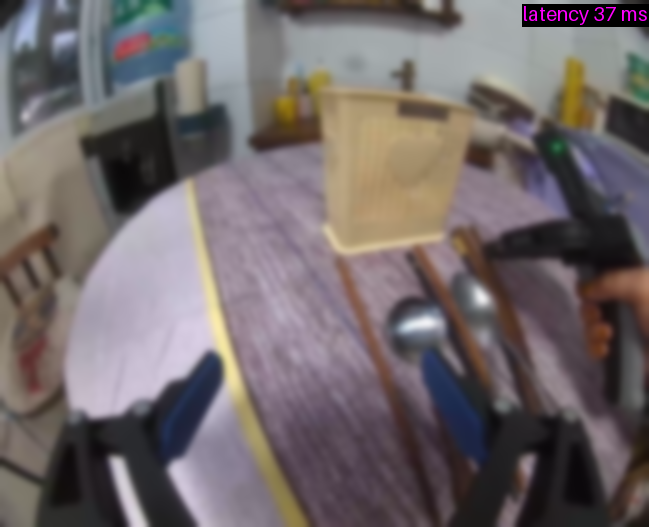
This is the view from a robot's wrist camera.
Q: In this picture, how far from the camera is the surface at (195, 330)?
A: 18.7 cm
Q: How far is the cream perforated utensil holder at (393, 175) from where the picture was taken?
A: 22.2 cm
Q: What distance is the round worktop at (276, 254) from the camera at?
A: 26.4 cm
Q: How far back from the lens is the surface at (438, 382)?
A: 9.2 cm
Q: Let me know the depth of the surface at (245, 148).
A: 85.4 cm
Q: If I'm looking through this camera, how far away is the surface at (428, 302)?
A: 18.4 cm
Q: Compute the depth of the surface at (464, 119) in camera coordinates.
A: 19.6 cm
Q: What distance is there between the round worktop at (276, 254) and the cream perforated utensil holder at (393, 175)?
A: 13.4 cm
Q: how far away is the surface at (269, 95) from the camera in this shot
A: 88.1 cm
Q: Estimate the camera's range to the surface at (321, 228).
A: 30.1 cm
